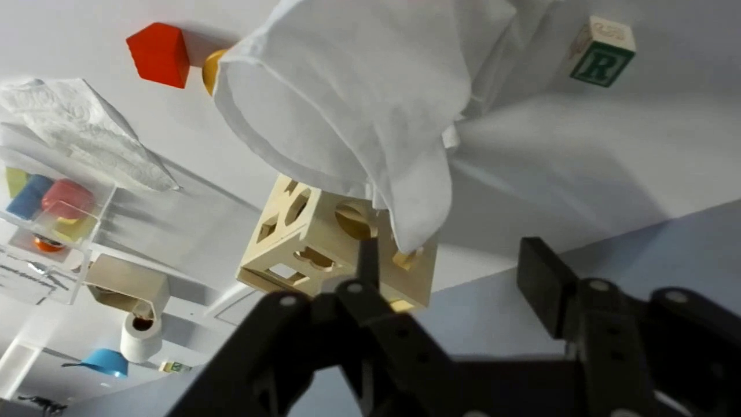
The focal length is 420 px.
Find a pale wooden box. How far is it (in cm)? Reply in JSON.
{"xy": [333, 242], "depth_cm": 34.7}
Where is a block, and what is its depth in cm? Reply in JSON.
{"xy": [603, 55], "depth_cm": 27.7}
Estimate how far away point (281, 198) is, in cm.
43.7
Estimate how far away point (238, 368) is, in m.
0.091
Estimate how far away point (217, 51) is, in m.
0.359
